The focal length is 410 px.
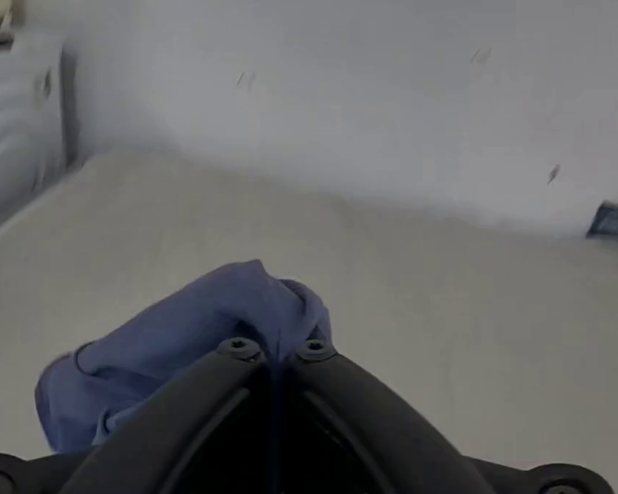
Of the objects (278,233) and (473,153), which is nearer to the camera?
(278,233)

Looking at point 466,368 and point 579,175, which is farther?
point 579,175

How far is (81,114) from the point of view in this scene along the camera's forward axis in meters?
1.26

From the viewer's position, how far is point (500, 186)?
117.2cm

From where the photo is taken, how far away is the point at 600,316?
0.87 meters

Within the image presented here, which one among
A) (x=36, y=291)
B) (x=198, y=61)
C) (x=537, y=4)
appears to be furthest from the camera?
(x=198, y=61)

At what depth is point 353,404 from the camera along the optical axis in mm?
79

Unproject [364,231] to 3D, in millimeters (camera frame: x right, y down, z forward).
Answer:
(140, -36, 1052)

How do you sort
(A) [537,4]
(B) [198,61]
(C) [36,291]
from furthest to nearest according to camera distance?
(B) [198,61], (A) [537,4], (C) [36,291]

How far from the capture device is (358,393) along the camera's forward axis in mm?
82

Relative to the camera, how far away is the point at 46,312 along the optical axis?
2.119 feet

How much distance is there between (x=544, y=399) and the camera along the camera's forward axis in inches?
26.76

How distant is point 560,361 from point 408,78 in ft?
2.61

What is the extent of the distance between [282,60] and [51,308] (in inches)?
33.51

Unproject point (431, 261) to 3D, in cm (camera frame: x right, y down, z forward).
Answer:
(29.4, 4.3, 98.8)

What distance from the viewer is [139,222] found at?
0.90 m

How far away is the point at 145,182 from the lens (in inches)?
41.16

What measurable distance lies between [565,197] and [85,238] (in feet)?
4.40

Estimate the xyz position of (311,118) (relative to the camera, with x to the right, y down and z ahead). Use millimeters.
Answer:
(10, -364, 1144)

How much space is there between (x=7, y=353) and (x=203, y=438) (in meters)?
0.69

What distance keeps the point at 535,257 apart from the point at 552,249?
0.10 metres

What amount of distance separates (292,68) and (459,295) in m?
0.74

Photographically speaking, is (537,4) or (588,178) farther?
(588,178)
